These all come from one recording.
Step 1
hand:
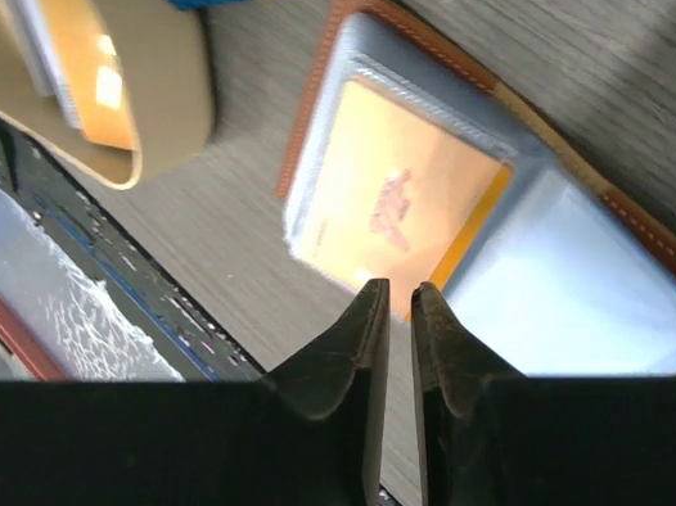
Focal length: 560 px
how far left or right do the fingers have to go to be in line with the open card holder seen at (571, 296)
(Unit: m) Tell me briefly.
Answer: Probably 0.050 m right.
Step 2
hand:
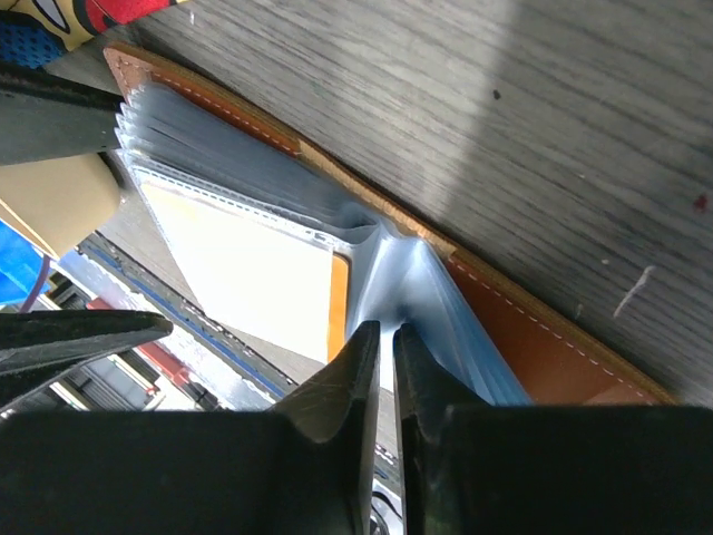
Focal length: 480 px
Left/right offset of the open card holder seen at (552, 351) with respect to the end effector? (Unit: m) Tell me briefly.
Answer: 0.038 m right.
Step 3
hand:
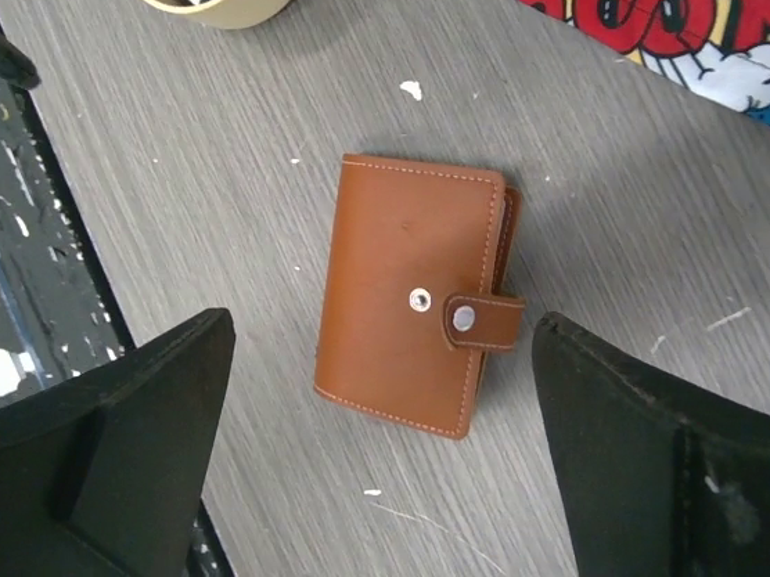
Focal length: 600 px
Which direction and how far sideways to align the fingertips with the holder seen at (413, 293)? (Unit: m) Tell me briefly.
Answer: Looks like 0.012 m right.
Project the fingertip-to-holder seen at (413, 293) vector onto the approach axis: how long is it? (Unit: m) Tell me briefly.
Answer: 0.055 m along the approach axis.
